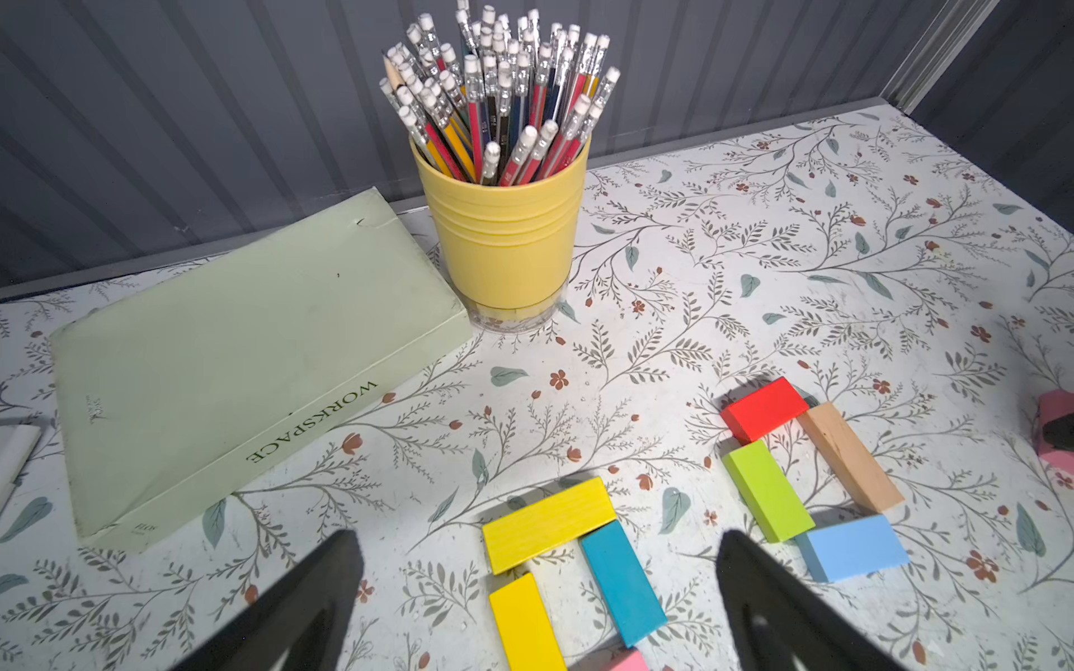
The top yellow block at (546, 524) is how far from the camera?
0.256 m
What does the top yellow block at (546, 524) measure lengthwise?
0.089 m
